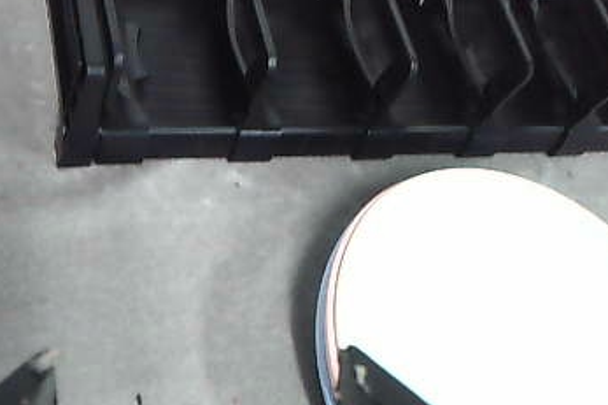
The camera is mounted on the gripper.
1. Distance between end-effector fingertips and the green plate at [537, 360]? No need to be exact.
~33 centimetres.
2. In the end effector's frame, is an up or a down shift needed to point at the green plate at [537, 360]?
Down.
